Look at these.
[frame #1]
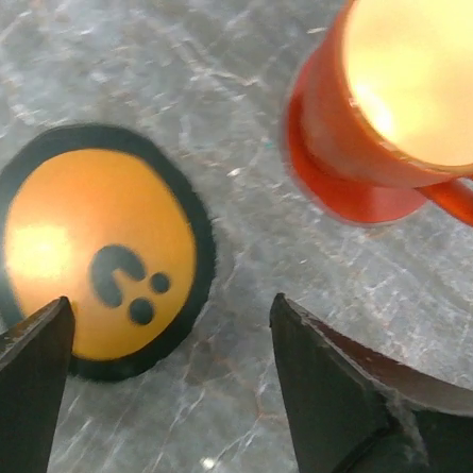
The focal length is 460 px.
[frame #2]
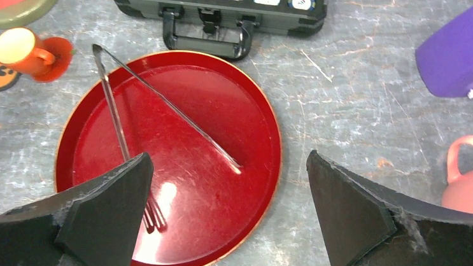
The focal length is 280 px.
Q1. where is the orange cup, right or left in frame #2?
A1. left

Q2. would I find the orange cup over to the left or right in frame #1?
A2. right

